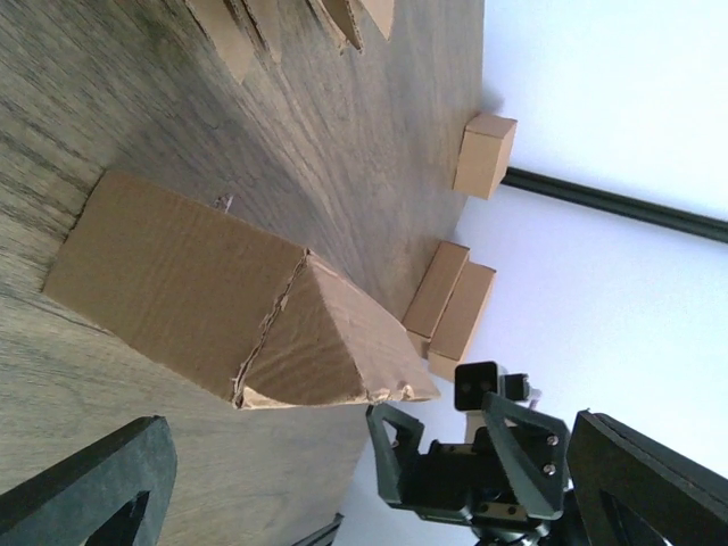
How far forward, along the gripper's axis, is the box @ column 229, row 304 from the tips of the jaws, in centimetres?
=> 4.8 cm.
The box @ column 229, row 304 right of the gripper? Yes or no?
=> No.
